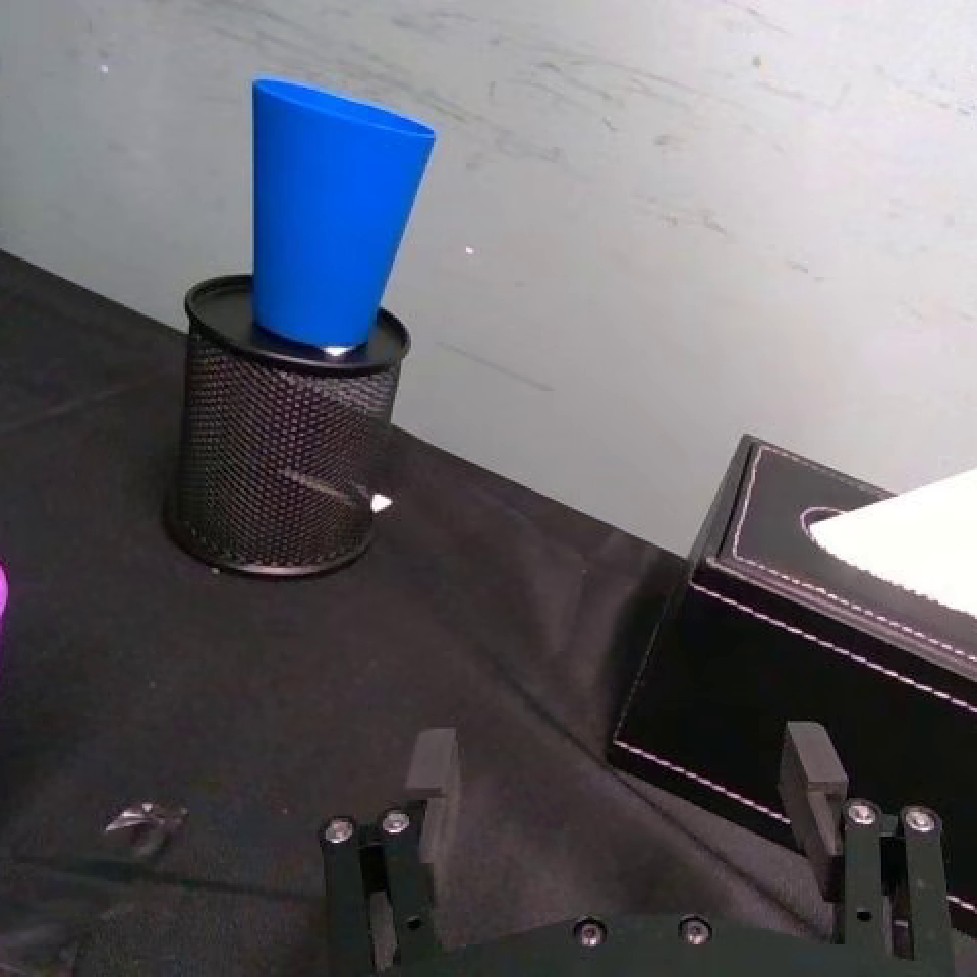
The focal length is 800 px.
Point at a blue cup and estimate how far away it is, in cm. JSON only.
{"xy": [340, 161], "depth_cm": 26.0}
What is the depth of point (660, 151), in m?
0.615
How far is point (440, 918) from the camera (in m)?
0.226
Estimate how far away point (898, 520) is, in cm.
28.9
